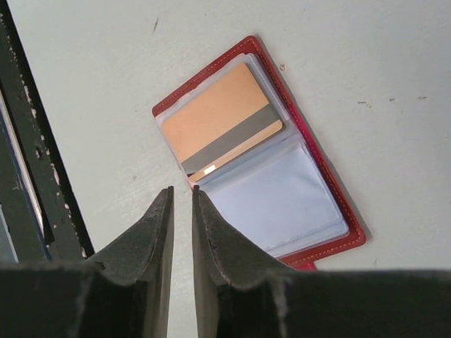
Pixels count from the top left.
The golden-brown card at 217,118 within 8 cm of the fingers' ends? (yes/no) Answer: No
